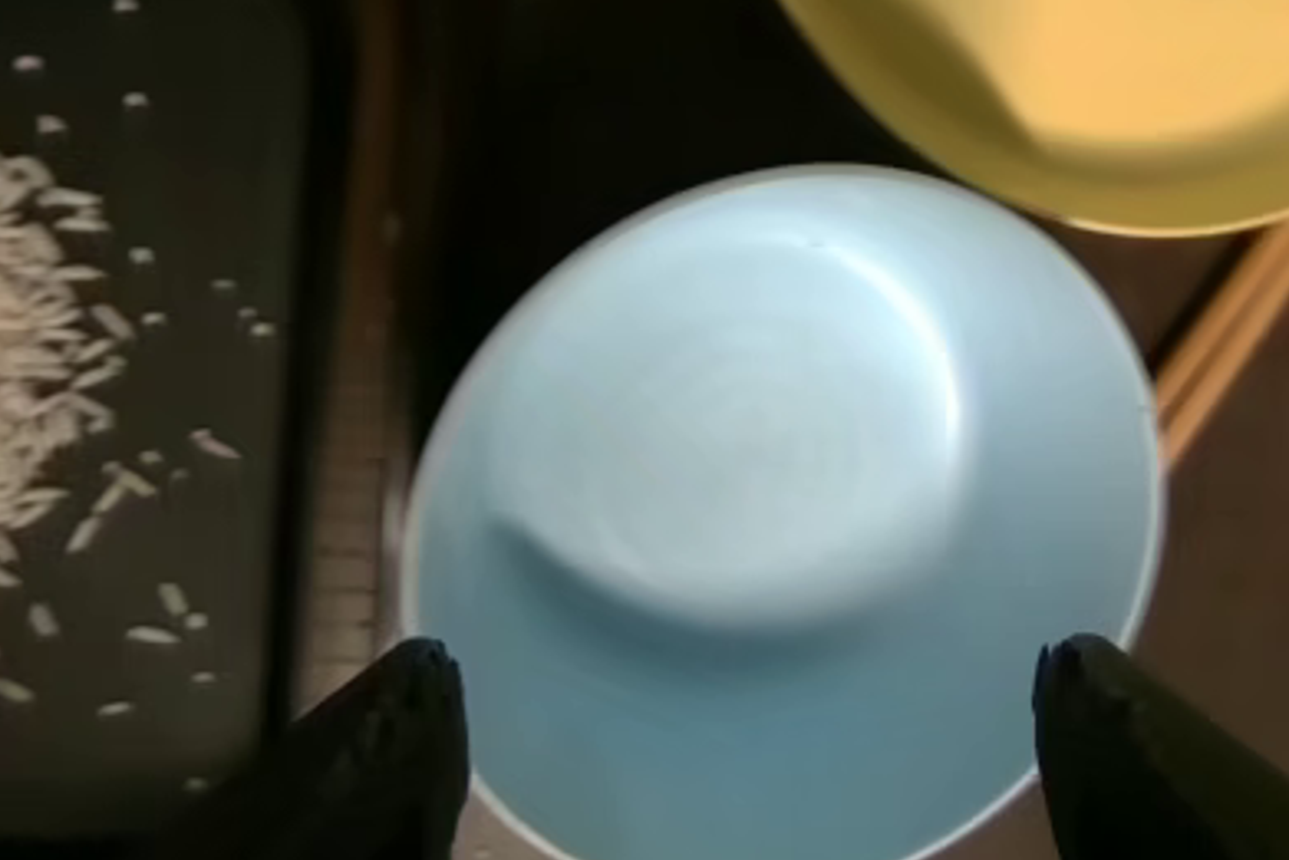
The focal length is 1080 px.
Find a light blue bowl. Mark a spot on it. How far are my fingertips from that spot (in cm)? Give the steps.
Where the fingertips would meet: at (733, 693), depth ≈ 9.5 cm
Light blue bowl: at (786, 528), depth ≈ 20.9 cm
Ahead = object depth − fingertip depth = 20.9 − 9.5 = 11.4 cm
Right of the fingertips ≈ 0.9 cm
Down from the fingertips ≈ 0.8 cm
Straight-line distance = √(ahead² + right² + down²) = √(11.4² + 0.9² + 0.8²) = 11.5 cm
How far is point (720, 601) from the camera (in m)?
0.209
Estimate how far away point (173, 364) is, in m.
0.176
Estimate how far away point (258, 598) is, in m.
0.188
